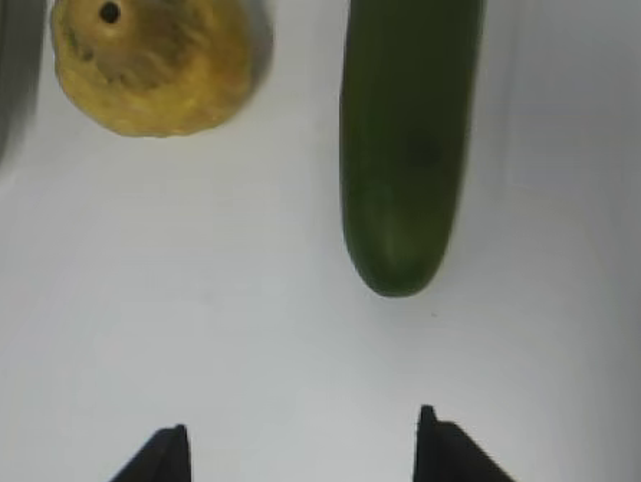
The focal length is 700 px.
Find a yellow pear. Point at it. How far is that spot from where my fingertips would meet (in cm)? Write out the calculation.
Where the fingertips would meet: at (301, 467), depth ≈ 12.1 cm
Yellow pear: at (155, 68), depth ≈ 23.5 cm
Forward = object depth - fingertip depth = 23.5 - 12.1 = 11.4 cm
Right of the fingertips ≈ -4.9 cm
Down from the fingertips ≈ -10.9 cm
Straight-line distance = √(forward² + right² + down²) = √(11.4² + (-4.9)² + (-10.9)²) = 16.5 cm
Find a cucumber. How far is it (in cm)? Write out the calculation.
Position in the image: (411, 49)
Opposite edges: (341, 137), (465, 151)
Size in the image = √((465 - 341)² + (151 - 137)²) = 125 px
Actual size ≈ 4.4 cm
Depth = focal length × actual size / size in the image = 700 × 4.4 / 125 = 24.6 cm
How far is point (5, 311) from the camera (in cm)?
31.6
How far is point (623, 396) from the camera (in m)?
0.254
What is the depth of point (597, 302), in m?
0.257
